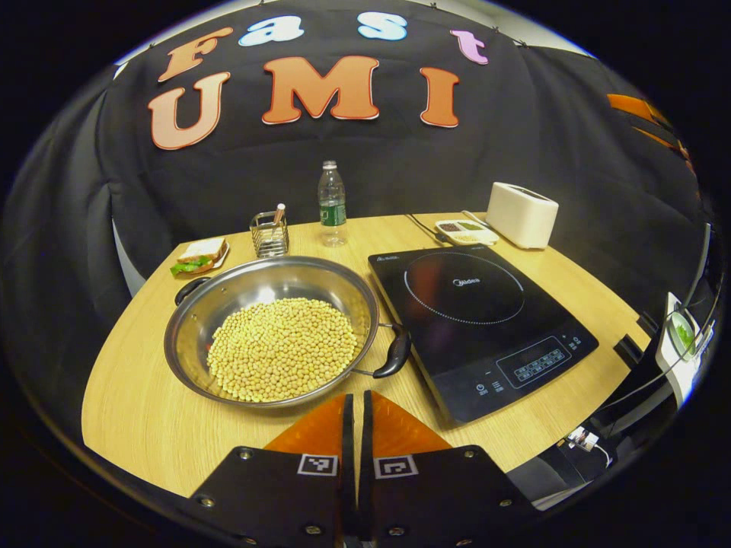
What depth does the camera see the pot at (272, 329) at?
33.9 cm

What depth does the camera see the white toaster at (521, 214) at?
53.1 cm

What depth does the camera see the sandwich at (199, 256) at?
47.6 cm

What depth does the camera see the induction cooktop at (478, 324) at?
29.2 cm

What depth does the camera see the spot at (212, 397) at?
16.2 cm

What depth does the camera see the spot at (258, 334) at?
33.1 cm

